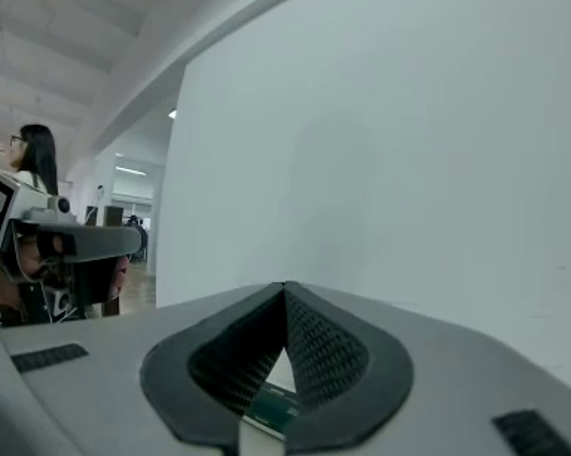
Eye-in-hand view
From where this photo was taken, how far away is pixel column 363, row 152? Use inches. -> 19.4 in
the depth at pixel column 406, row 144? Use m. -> 0.433 m
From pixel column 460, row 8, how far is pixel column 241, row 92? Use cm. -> 77.8 cm
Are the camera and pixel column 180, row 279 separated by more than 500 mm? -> yes
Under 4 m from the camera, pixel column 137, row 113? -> yes
